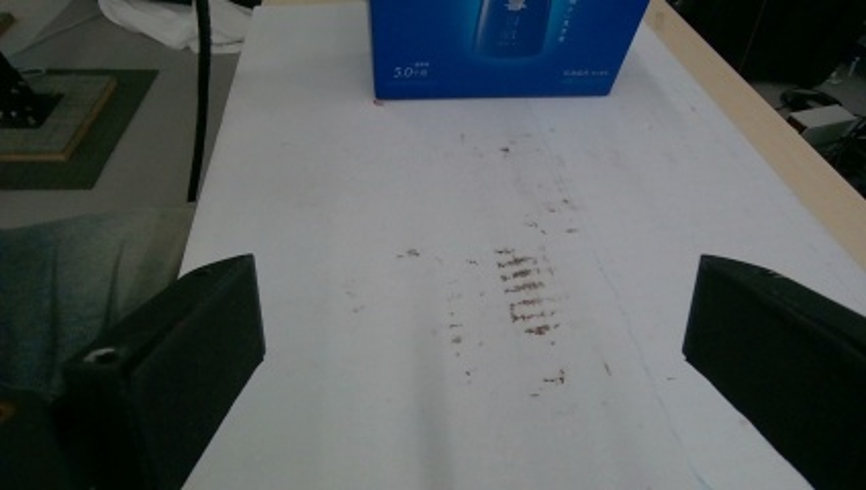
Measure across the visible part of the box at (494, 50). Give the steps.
Real span ≈ 24.1 cm
Endpoints: (372, 50), (626, 50)
Apparent span = 626 − 372 = 254 px
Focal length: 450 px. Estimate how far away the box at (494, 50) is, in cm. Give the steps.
Depth = focal length × real span / apparent span = 450 × 24.1 / 254 = 42.7 cm
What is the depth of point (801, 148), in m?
0.436
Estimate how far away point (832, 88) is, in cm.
186.3
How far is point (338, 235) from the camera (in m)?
0.331
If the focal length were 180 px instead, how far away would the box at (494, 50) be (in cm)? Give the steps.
Depth = focal length × real span / apparent span = 180 × 24.1 / 254 = 17.1 cm
